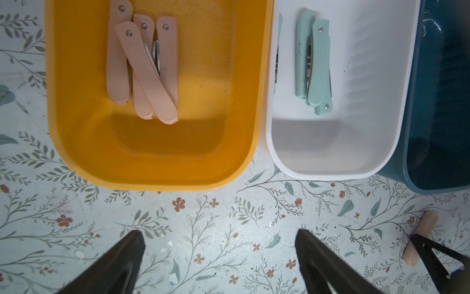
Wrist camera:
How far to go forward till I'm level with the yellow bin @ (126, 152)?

102 mm

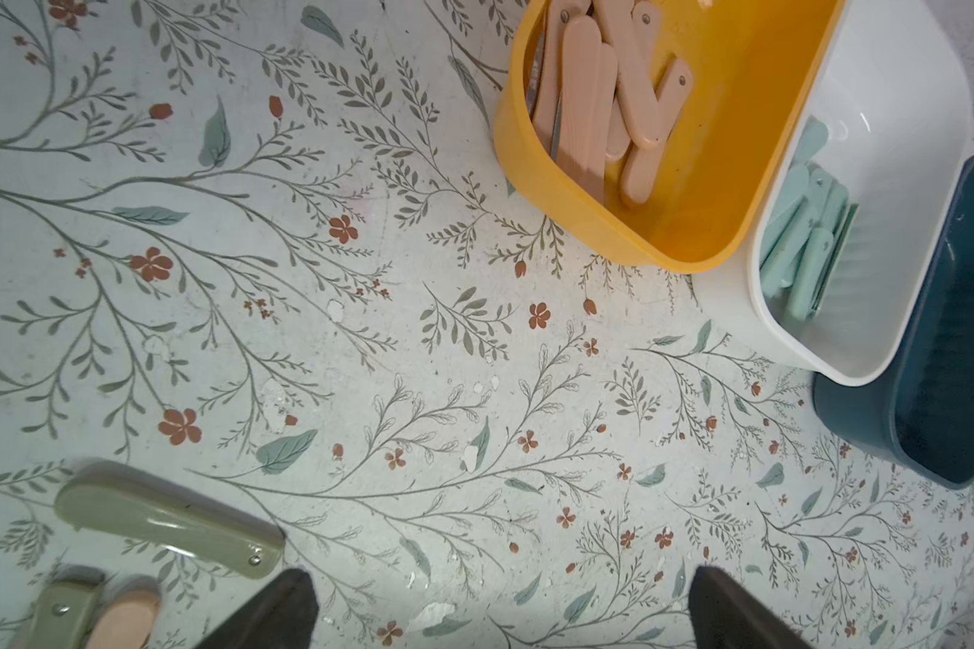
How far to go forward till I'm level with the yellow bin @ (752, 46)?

293 mm

